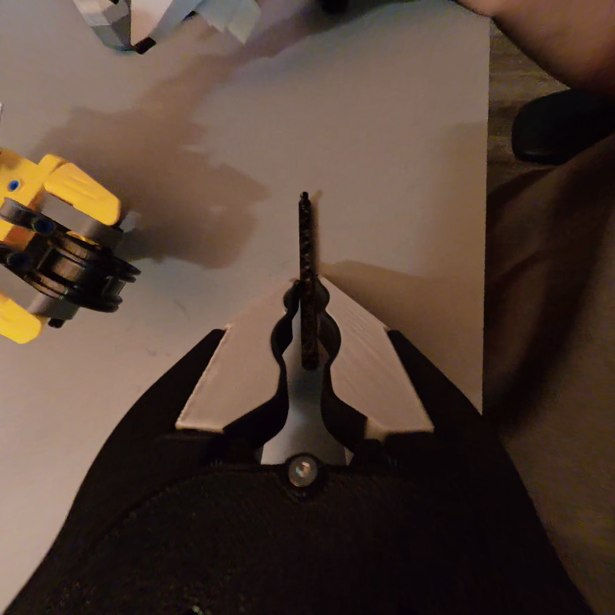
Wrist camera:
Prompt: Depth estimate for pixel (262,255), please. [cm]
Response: Approximately 16.3 cm.

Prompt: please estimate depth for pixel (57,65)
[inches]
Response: 9.1 in, roughly.

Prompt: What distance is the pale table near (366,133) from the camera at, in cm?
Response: Approximately 17.3 cm.

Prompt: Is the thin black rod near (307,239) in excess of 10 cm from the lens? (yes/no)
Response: Yes

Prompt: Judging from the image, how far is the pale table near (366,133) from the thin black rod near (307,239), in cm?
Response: About 8.7 cm.

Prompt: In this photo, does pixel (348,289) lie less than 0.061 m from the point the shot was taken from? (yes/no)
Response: No

